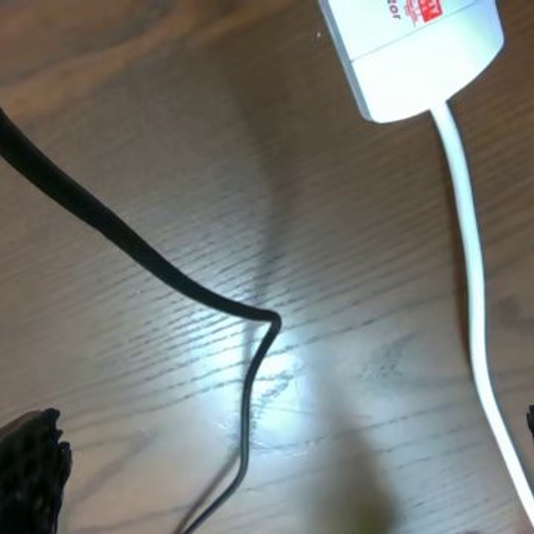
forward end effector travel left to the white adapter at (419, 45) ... 13.9 cm
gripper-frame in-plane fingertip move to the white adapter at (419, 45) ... right by 5.4 cm, up by 7.2 cm
